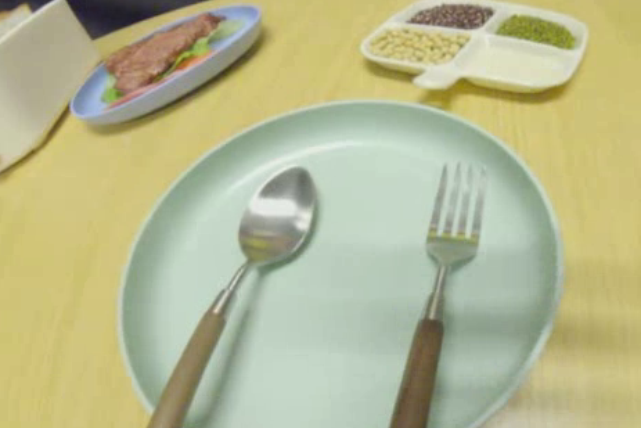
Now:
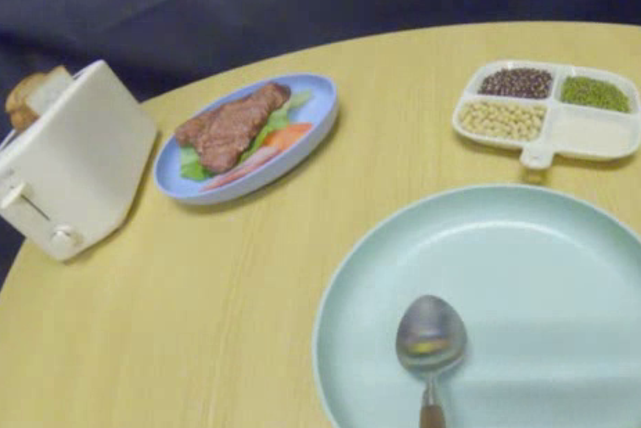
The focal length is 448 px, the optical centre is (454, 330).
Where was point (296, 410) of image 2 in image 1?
[118, 338]
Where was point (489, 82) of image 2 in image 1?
[422, 14]
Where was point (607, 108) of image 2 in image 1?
[543, 43]
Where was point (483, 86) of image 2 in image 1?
[414, 17]
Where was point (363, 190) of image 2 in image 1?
[250, 111]
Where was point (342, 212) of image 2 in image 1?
[221, 133]
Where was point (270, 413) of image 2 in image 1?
[97, 339]
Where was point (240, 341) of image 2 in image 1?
[91, 262]
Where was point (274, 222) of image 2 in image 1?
[159, 143]
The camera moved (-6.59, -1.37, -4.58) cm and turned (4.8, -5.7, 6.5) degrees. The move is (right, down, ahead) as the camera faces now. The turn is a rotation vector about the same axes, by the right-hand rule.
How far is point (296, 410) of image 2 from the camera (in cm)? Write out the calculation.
Match in image 1: (118, 338)
Lens distortion: too large to triangulate
Depth ≈ 25.1 cm
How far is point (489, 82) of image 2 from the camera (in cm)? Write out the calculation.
Match in image 1: (422, 14)
Lens distortion: too large to triangulate
Depth ≈ 37.5 cm
